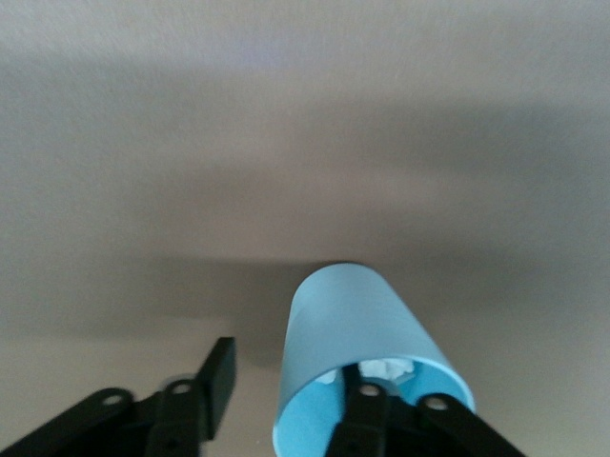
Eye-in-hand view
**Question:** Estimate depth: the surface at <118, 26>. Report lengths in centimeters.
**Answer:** 14.6

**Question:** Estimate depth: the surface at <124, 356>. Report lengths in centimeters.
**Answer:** 21.5

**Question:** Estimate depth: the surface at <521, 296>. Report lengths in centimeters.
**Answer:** 21.6

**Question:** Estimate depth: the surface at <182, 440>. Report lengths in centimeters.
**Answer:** 8.6

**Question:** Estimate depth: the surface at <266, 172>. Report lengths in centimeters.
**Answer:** 17.5

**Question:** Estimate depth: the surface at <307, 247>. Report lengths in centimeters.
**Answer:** 19.3

